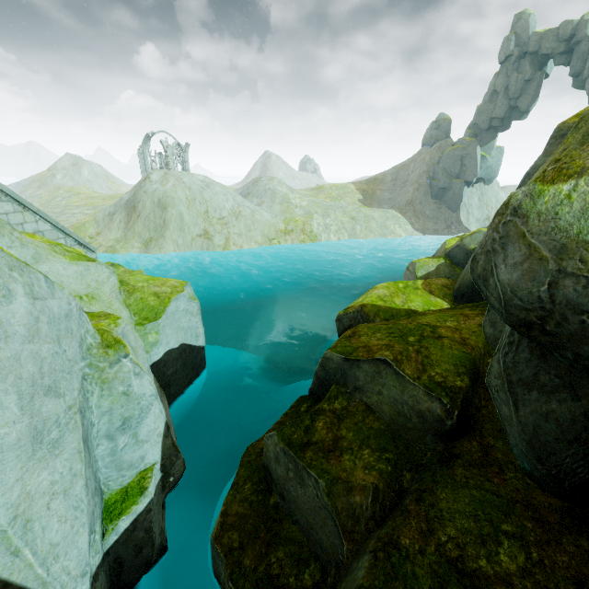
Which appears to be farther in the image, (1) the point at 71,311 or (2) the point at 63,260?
(2) the point at 63,260

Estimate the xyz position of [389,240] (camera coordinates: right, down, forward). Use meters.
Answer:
(14.34, -8.11, 44.34)

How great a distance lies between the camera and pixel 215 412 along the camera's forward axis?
14.7 meters

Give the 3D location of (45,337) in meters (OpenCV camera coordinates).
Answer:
(-3.75, 0.64, 4.43)

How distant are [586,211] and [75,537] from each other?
755cm

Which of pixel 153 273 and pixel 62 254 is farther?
pixel 153 273

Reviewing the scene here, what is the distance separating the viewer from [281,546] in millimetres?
6367

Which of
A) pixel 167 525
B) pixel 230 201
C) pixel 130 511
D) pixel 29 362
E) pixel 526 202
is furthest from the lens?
pixel 230 201

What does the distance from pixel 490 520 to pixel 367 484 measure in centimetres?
194

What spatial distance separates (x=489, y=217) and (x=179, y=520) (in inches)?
2438

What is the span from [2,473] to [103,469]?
2.45 m

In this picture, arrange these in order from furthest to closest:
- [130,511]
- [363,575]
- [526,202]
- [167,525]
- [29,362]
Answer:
[167,525]
[130,511]
[363,575]
[29,362]
[526,202]

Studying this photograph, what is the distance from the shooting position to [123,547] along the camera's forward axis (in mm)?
5715

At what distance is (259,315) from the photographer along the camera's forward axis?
32.2 metres

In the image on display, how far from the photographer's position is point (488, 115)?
47.4 m

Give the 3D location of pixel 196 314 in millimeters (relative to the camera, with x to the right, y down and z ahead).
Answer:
(-4311, 870, 12953)

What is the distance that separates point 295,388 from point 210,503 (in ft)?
21.3

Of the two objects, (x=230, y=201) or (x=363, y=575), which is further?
(x=230, y=201)

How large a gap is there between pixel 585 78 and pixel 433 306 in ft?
156

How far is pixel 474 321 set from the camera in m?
8.74

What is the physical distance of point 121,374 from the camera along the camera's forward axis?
5.81 m

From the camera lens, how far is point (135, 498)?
5938 mm

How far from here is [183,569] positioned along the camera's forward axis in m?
8.29
